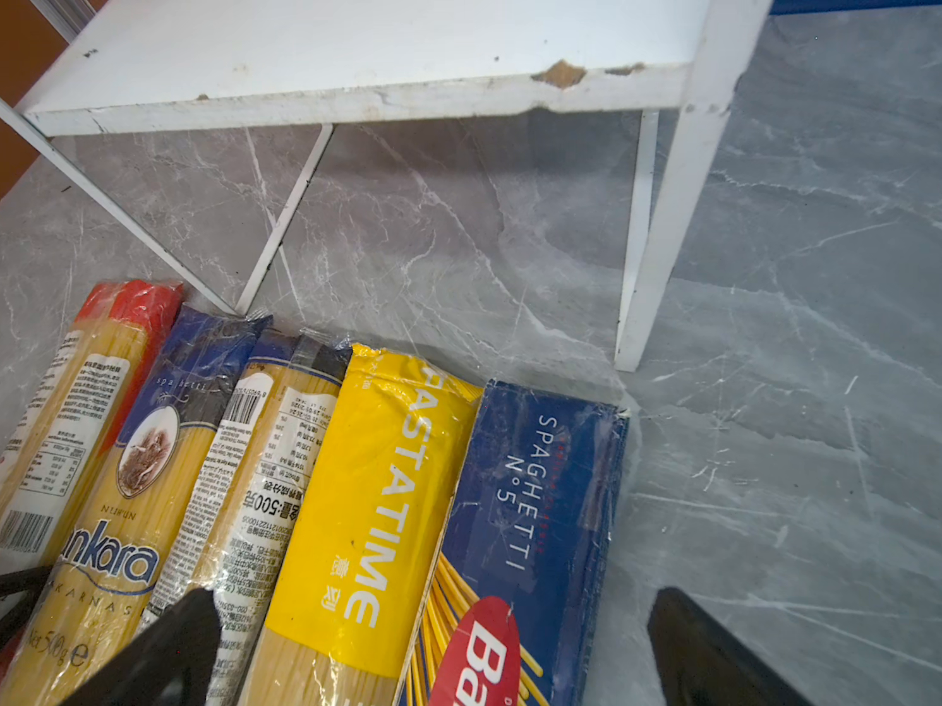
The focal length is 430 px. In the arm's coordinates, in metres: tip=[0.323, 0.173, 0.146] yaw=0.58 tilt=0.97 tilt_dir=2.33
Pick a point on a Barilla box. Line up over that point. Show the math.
Barilla box: at (544, 500)
Spot straight below the gripper: (492, 607)
Gap right in the image ~ 0.025 m
Gap up in the image ~ 0.040 m
Image right, in the arm's axes = (cos(yaw), sin(yaw)) = (cos(0.58), sin(0.58)) = (0.836, 0.548)
Image up, in the arm's axes = (-sin(yaw), cos(yaw)) = (-0.548, 0.836)
Move = gap right * image right + gap up * image up = 0.025 * (0.836, 0.548) + 0.040 * (-0.548, 0.836) = (-0.001, 0.047) m
Target = tip + move = (0.323, 0.173) + (-0.001, 0.047) = (0.322, 0.220) m
Distance to move = sqrt((-0.001)**2 + 0.047**2) = 0.047 m
Already lined up (within 0.02 m)? 0.047 >= 0.02, so no
